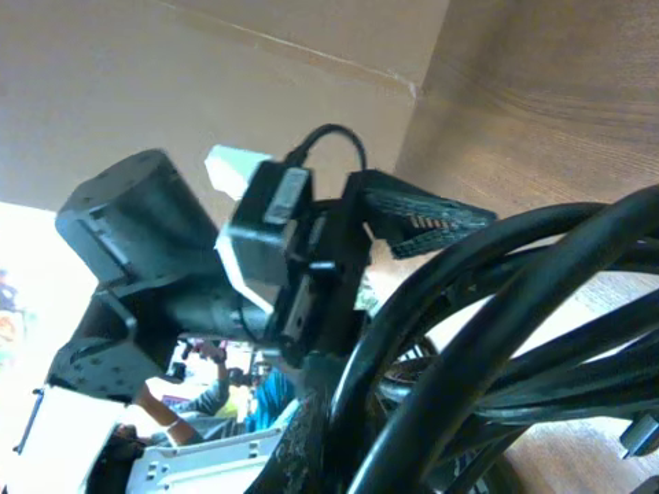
Point (577, 69) — depth?
Options: 43.0 centimetres | 72.6 centimetres
43.0 centimetres
Point (648, 464) — depth?
Options: 41.2 centimetres | 19.8 centimetres | 28.6 centimetres
28.6 centimetres
Point (319, 258) — depth?
Options: 33.5 centimetres | 22.9 centimetres | 48.9 centimetres
22.9 centimetres
Point (116, 280) — depth?
Options: 15.6 centimetres | 25.7 centimetres
25.7 centimetres
Point (8, 251) — depth?
Options: 1527.8 centimetres | 793.1 centimetres | 213.8 centimetres | 411.8 centimetres
213.8 centimetres
